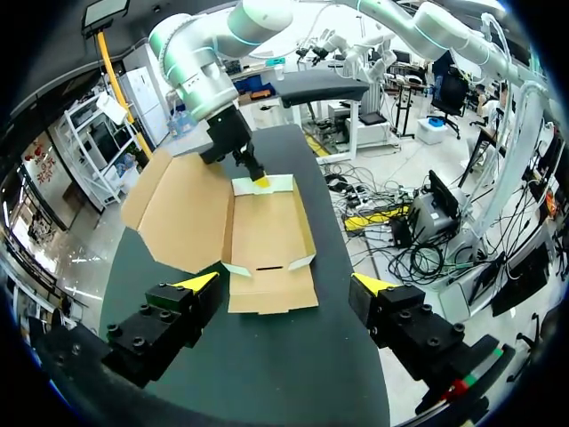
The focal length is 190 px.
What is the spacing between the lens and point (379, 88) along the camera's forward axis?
4.790 ft

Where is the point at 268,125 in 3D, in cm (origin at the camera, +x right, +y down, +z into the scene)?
(-22.4, -103.6, 218.7)

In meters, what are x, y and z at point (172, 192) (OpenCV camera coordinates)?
(-0.190, -0.027, 0.275)

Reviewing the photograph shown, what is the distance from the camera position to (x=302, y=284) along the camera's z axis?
0.281m

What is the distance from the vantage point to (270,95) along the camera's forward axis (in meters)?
3.672

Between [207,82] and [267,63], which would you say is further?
[267,63]

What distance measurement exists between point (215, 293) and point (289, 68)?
454.4 cm

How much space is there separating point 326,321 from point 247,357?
0.466 ft

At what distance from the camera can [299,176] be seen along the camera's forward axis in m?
0.492

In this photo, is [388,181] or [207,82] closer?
[207,82]

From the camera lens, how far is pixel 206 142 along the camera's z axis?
263.7cm

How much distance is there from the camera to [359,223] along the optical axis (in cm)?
117.9

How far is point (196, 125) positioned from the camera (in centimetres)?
338.3

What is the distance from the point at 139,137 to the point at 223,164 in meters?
0.711

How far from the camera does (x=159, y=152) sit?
0.292 metres

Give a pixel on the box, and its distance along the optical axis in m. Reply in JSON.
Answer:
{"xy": [268, 235], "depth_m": 0.355}

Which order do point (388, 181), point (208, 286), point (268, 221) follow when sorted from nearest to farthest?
1. point (208, 286)
2. point (268, 221)
3. point (388, 181)

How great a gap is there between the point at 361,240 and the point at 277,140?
0.818 metres
